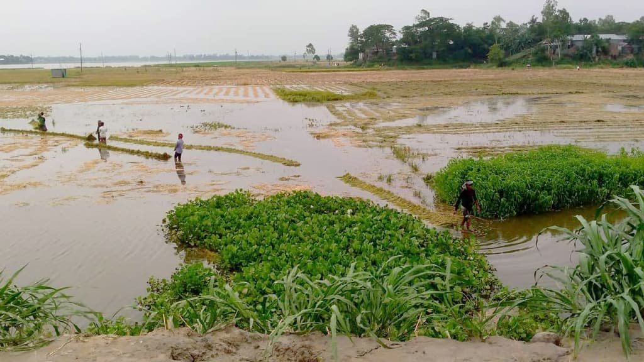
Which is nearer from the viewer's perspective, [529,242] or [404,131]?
[529,242]

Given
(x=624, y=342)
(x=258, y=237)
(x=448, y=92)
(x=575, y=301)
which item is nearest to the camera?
(x=624, y=342)

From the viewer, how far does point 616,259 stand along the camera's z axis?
16.4 feet

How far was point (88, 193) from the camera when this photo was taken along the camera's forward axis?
15.4m

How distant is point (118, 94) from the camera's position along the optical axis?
47.4m

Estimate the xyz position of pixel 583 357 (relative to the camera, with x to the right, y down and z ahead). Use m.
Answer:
(2.21, 1.50, 4.47)

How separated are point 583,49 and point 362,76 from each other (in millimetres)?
31068

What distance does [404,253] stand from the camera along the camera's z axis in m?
8.95

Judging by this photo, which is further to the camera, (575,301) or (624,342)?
(575,301)

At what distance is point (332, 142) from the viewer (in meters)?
22.5

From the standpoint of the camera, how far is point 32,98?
44656 mm

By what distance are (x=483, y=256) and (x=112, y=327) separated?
20.6 ft

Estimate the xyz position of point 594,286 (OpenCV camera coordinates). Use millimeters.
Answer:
(2644, 1030, 5145)

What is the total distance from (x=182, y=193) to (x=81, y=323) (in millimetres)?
7378

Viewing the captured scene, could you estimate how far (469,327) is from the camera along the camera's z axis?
512cm

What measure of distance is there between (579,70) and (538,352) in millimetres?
65042

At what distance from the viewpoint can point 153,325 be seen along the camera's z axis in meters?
6.57

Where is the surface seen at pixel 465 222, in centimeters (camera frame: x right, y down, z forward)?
(325, 95, 1197)

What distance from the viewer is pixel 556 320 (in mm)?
5520

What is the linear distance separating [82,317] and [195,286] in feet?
5.80

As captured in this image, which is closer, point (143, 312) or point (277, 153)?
point (143, 312)

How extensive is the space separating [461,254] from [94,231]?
322 inches

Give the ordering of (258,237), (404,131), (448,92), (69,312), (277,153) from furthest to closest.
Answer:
1. (448,92)
2. (404,131)
3. (277,153)
4. (258,237)
5. (69,312)
